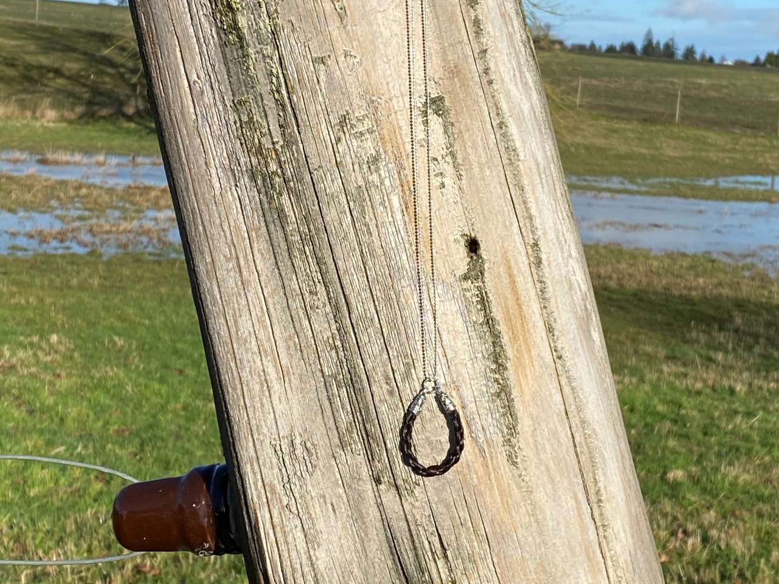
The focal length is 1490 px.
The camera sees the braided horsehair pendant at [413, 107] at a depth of 63.9 centimeters.
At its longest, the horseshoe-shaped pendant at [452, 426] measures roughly 3.9 centimeters.
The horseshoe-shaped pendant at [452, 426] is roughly 2.8 centimeters across.
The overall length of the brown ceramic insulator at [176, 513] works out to 5.7 centimeters.
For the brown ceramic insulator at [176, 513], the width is 3.5 centimeters.
